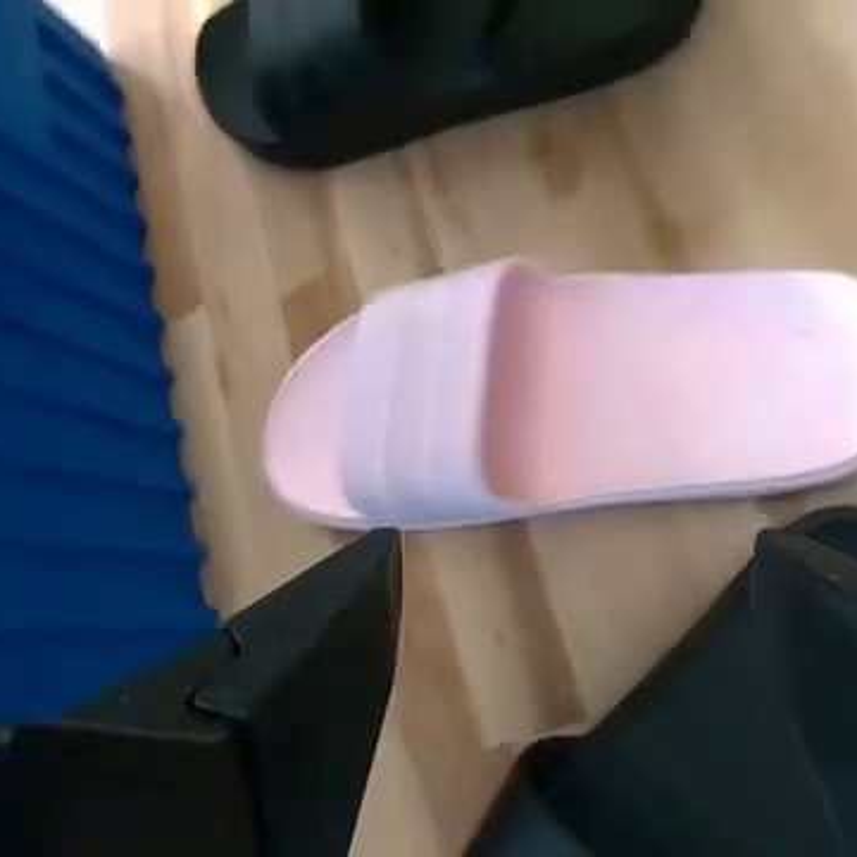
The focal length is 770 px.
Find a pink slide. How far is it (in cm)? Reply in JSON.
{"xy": [522, 393], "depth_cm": 28.3}
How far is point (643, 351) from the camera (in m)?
0.277
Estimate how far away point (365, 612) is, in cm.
8.4
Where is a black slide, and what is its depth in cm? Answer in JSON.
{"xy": [336, 79], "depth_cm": 34.8}
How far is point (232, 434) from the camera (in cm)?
37.0
